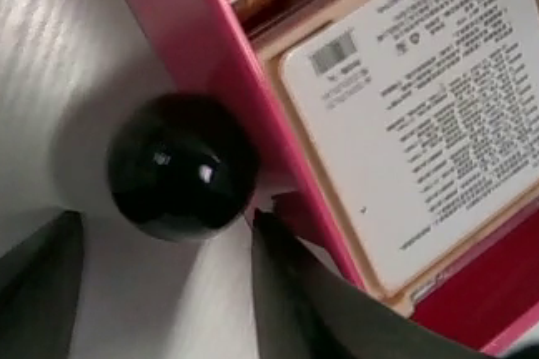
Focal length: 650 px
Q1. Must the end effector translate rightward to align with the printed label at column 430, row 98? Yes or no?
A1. Yes

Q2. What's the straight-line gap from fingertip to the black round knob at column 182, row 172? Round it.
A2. 4 cm.

